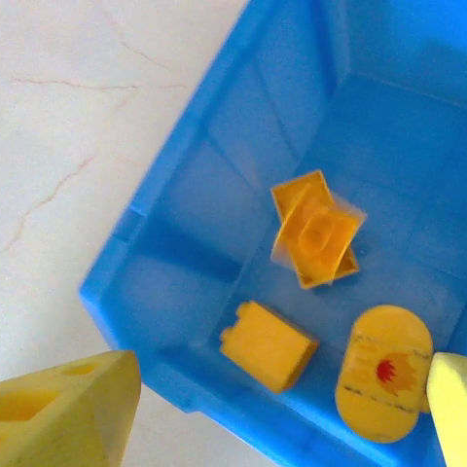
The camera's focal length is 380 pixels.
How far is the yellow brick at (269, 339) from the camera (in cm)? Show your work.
True size ≈ 3.2 cm
Endpoints: (248, 372), (283, 320)
Apparent size = √((283 - 248)² + (372 - 320)²) = 63 px
Distance = focal length · true size / apparent size = 380 · 3.2 / 63 = 19.3 cm
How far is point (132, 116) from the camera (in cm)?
29.5
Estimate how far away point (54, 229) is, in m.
0.28
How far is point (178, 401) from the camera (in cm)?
17.7
